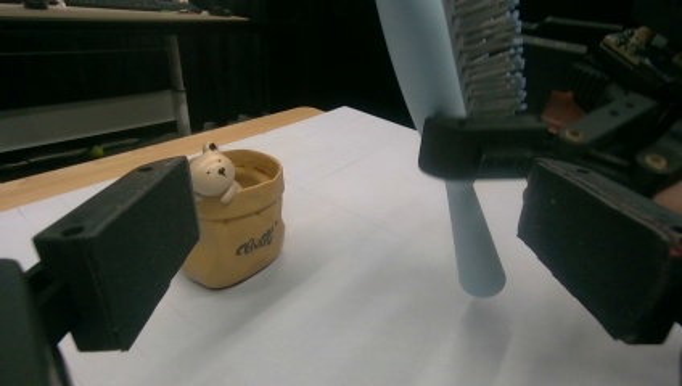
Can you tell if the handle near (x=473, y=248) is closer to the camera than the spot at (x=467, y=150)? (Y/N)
N.
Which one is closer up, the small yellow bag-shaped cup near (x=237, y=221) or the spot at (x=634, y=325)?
spot at (x=634, y=325)
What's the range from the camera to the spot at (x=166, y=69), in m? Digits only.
1.643
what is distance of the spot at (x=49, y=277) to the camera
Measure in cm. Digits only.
5.8
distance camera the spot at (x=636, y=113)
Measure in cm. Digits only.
12.1
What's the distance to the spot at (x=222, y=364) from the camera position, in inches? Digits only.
8.0
